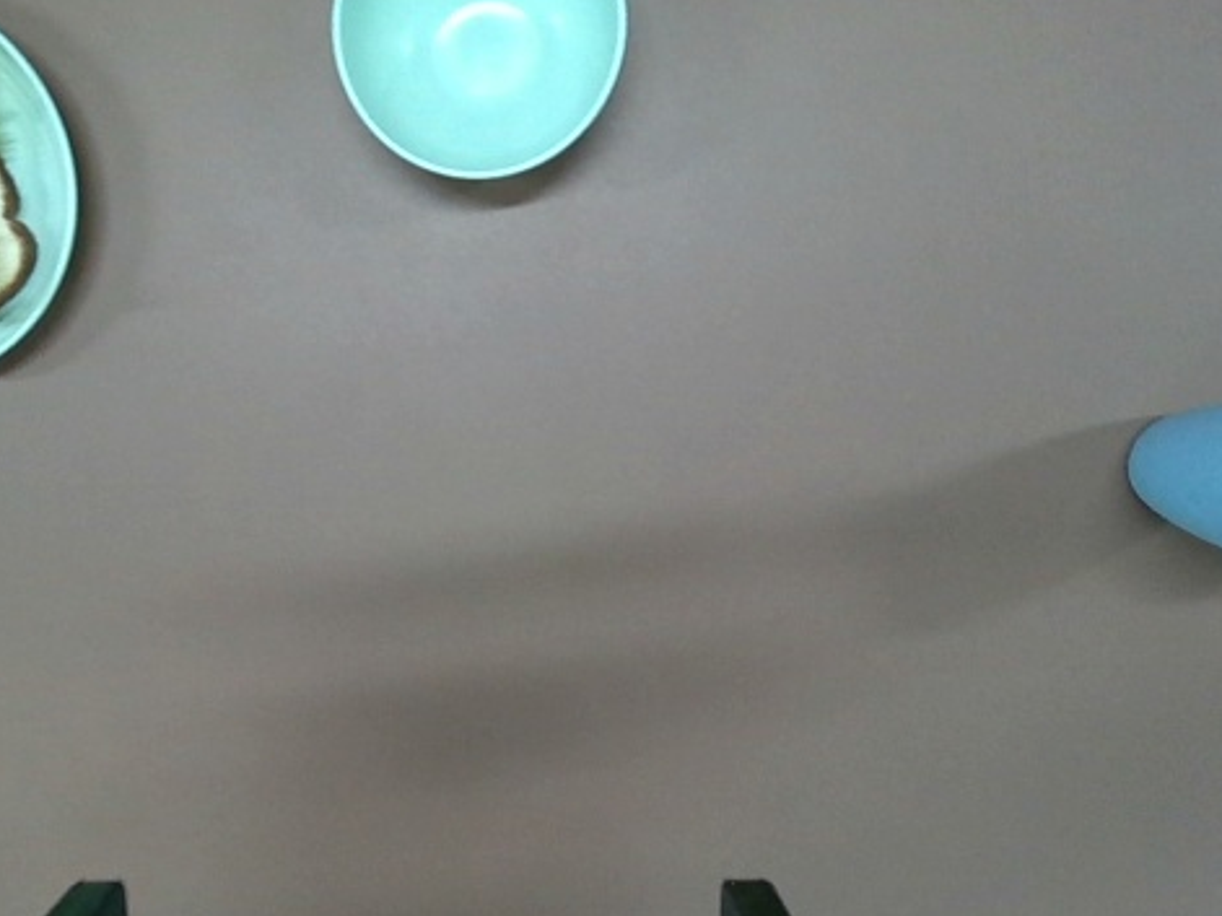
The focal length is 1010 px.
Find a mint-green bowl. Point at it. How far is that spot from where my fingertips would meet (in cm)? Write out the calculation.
Where the fingertips would meet: pixel (427, 902), depth ≈ 16.4 cm
Mint-green bowl: pixel (478, 3), depth ≈ 49.5 cm
Ahead = object depth - fingertip depth = 49.5 - 16.4 = 33.1 cm
Right of the fingertips ≈ 0.4 cm
Down from the fingertips ≈ -31.9 cm
Total distance = √(ahead² + right² + down²) = √(33.1² + 0.4² + (-31.9)²) = 46.0 cm
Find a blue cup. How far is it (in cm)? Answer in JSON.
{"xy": [1194, 458], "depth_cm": 47.5}
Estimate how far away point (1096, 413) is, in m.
0.54
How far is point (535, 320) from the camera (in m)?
0.54
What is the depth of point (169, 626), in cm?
57.2
